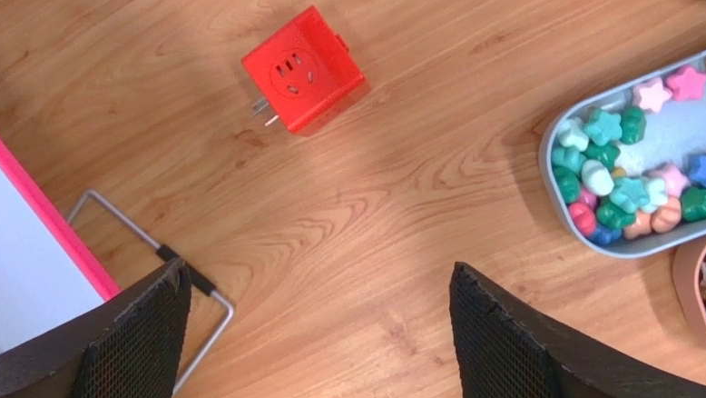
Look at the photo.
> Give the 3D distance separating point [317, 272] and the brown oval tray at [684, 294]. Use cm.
24.6 centimeters
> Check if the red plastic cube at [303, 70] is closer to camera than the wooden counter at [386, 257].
yes
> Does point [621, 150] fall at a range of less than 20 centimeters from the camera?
no
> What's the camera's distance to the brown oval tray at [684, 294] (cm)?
39.0 centimeters
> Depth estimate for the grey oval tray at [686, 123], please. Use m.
0.395 meters
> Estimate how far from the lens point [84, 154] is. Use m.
0.454 meters
